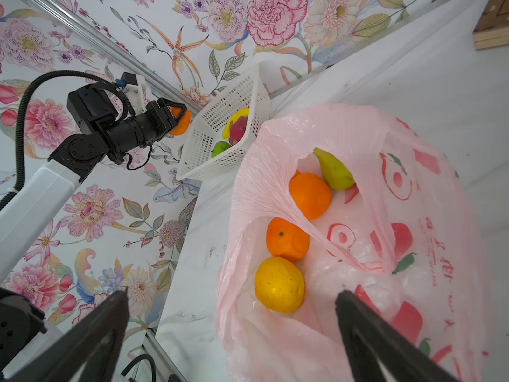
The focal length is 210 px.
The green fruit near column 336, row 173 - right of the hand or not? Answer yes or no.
Yes.
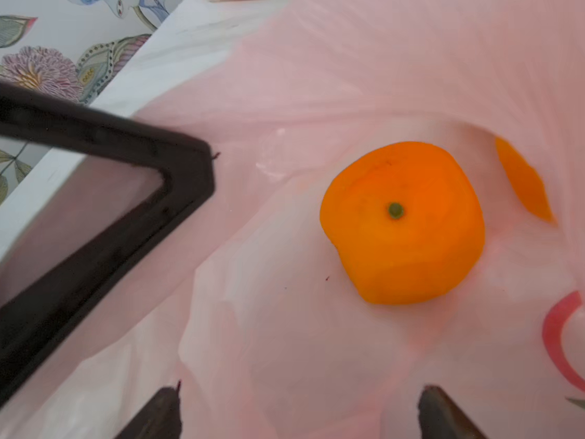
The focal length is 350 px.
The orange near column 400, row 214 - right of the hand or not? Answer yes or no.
Yes.
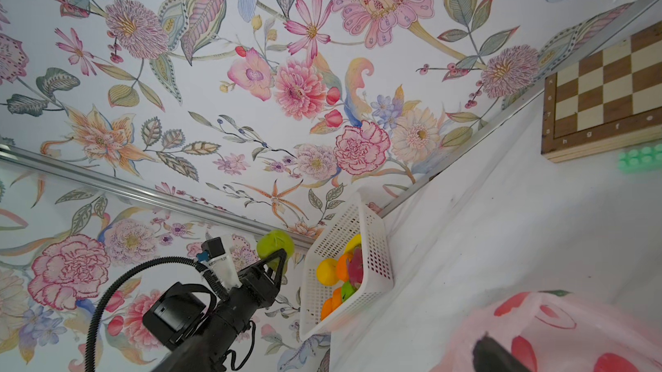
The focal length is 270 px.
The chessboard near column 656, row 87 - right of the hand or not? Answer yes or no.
Yes.
